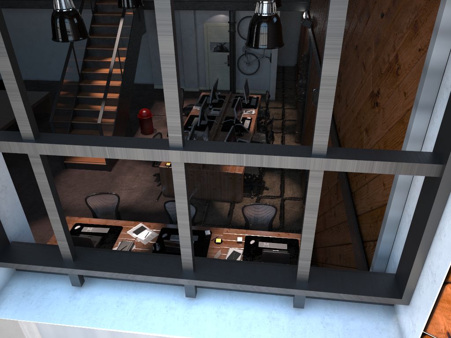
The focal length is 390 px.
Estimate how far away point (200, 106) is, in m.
10.525
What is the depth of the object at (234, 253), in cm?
589.0
